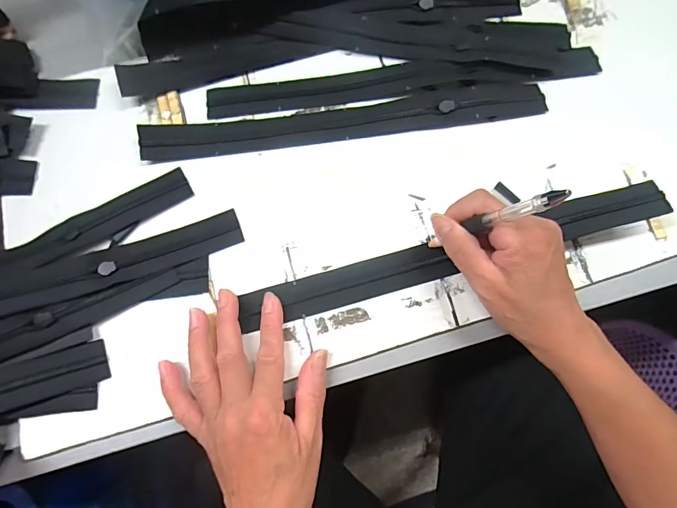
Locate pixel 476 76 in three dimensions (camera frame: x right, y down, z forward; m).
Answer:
(0.123, -0.158, 0.363)

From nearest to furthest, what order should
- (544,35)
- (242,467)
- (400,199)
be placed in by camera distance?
1. (242,467)
2. (400,199)
3. (544,35)

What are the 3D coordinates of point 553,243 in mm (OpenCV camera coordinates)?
(139, -7, 263)

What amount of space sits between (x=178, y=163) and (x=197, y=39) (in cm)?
12.3

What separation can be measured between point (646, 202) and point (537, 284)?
13.8cm

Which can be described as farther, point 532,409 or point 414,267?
point 532,409

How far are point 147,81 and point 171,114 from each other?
41 mm

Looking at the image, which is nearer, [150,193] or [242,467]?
[242,467]

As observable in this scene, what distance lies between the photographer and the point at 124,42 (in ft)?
1.244

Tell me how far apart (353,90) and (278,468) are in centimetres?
31.0

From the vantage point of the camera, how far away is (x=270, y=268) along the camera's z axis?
330 millimetres

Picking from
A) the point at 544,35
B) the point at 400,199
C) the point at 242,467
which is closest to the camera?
the point at 242,467

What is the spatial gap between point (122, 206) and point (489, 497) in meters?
0.439

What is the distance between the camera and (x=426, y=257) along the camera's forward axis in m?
0.332

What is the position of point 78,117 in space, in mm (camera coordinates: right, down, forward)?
(-229, -121, 360)

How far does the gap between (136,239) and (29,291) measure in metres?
0.082

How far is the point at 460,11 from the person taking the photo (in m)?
0.390

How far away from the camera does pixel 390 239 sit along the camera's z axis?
33.8 cm

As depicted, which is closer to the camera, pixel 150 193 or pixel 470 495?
pixel 150 193

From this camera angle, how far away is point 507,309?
27.3 centimetres

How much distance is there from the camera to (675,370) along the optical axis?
767mm

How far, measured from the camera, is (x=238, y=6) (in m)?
0.368

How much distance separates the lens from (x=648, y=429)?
272 millimetres
